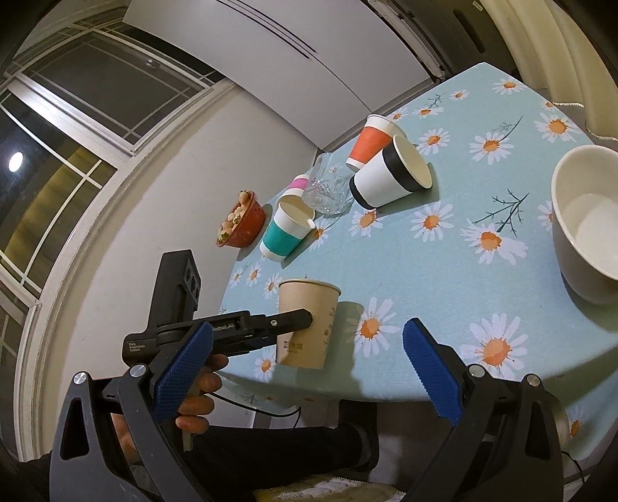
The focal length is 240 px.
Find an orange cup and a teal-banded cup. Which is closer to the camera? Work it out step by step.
Orange cup: at (378, 131), depth ≈ 29.9 cm
Teal-banded cup: at (290, 225), depth ≈ 38.6 cm
Comparison: 29.9 < 38.6
Closer to the camera: orange cup
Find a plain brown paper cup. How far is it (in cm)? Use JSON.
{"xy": [299, 349], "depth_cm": 21.4}
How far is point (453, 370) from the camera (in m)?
0.07
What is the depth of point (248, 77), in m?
1.24
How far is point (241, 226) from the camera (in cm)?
59.1
